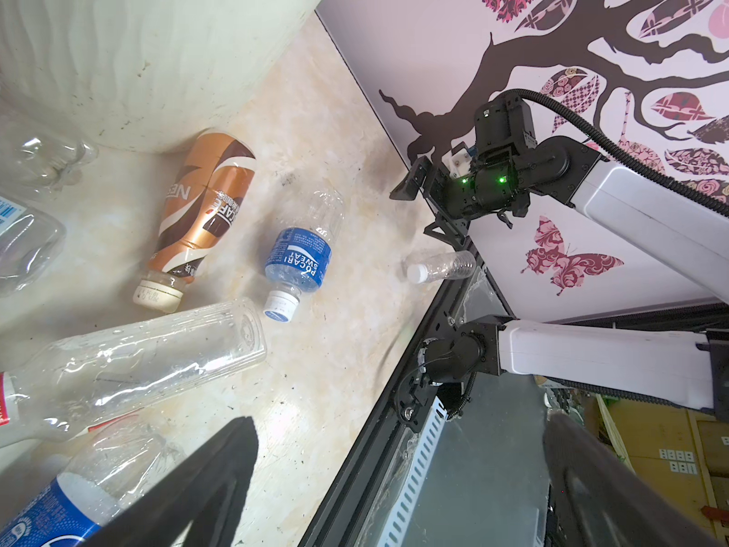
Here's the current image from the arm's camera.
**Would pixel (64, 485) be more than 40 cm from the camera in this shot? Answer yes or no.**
no

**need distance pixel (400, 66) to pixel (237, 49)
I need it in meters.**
About 0.445 m, straight-line.

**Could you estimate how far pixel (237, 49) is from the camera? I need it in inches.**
Estimated at 8.8 in.

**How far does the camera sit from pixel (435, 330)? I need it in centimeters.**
Depth: 52.8 cm.

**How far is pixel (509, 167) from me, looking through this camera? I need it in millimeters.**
Estimated at 358 mm.

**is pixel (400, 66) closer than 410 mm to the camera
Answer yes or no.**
no

